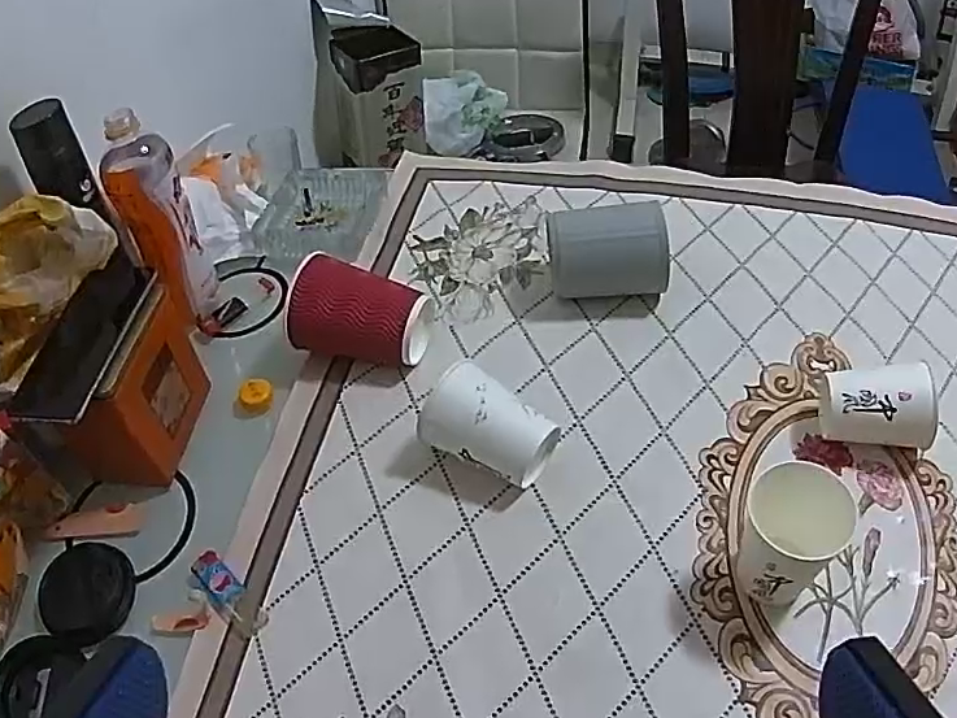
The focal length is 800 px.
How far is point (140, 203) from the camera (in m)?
0.63
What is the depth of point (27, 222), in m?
0.57
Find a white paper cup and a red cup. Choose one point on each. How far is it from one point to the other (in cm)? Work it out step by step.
White paper cup: at (470, 416), depth ≈ 57.5 cm
Red cup: at (348, 310), depth ≈ 64.8 cm
Difference across the image ≈ 13.4 cm
Depth difference = 64.8 - 57.5 = 7.3 cm
Straight-line distance = √(difference across the image² + depth difference²) = √(13.4² + 7.3²) = 15.3 cm
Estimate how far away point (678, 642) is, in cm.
51.5
